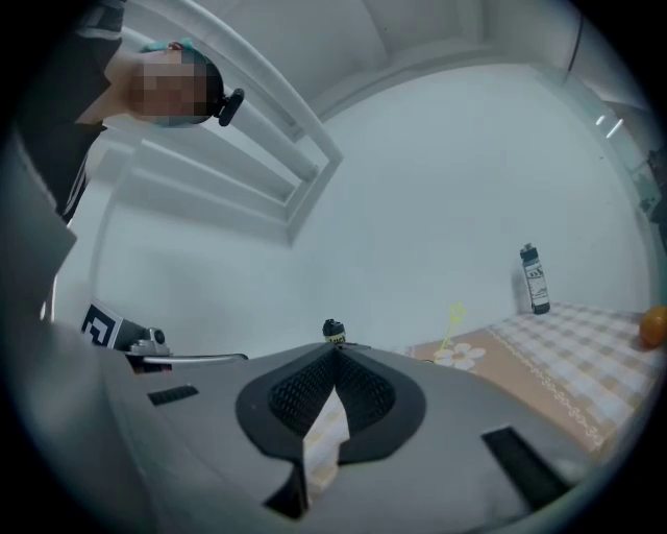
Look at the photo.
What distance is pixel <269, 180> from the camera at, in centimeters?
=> Around 95.9 centimeters.
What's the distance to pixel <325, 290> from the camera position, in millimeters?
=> It's 870 millimeters away.
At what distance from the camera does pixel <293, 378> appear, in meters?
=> Roughly 0.062 meters.
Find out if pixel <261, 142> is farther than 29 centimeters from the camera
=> yep
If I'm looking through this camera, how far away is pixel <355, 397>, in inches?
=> Depth: 3.0 inches.
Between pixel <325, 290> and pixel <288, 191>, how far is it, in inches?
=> About 31.1 inches.
